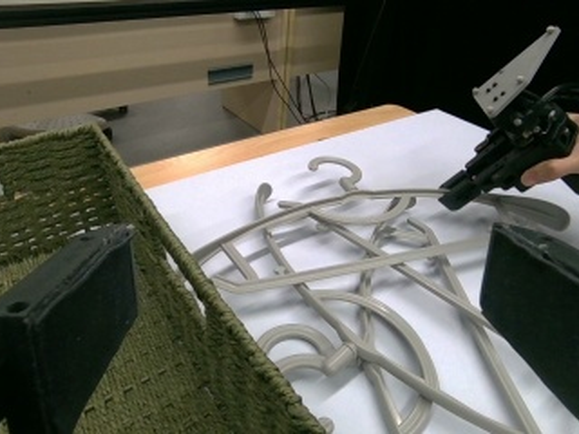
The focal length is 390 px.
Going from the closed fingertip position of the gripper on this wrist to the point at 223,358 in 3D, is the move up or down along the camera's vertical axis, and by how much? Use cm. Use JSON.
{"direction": "down", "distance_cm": 6.9}

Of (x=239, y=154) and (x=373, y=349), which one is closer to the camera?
(x=373, y=349)

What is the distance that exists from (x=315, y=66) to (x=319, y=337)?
5.470 feet

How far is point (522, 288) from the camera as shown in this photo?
0.08 m

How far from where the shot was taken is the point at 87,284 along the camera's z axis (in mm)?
70

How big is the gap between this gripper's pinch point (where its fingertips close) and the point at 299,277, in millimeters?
241

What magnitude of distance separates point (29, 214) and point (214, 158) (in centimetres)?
28.2

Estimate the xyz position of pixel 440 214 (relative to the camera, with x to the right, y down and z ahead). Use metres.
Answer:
(0.179, -0.003, 0.478)

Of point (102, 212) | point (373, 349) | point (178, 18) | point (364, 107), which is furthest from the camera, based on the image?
point (364, 107)

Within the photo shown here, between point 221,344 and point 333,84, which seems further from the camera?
point 333,84

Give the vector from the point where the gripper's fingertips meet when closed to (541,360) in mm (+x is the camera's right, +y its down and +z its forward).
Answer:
(47, 21, -33)

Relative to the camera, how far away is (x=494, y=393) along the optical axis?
293 mm

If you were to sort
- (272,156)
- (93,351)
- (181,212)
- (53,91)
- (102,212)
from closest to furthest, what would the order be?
(93,351)
(102,212)
(181,212)
(272,156)
(53,91)

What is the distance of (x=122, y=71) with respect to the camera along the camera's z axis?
134.0 cm

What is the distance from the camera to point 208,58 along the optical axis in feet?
4.94

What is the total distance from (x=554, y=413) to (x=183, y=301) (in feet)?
0.89

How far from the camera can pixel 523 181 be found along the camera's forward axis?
0.40 meters

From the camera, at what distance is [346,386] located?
0.29m

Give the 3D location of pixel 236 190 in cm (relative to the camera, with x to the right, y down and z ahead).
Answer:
(-6.7, -3.3, 48.6)

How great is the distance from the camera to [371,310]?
33.9cm

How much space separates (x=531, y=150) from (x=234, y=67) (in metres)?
1.41

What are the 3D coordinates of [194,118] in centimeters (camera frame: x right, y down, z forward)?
(-51.0, -52.7, 207.4)

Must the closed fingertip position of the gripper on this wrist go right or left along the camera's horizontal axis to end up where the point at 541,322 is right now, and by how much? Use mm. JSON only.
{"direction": "right", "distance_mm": 46}

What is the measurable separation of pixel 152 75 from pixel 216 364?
55.25 inches

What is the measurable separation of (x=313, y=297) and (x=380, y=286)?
0.08m

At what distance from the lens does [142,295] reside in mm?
325

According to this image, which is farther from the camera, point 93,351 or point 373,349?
point 373,349
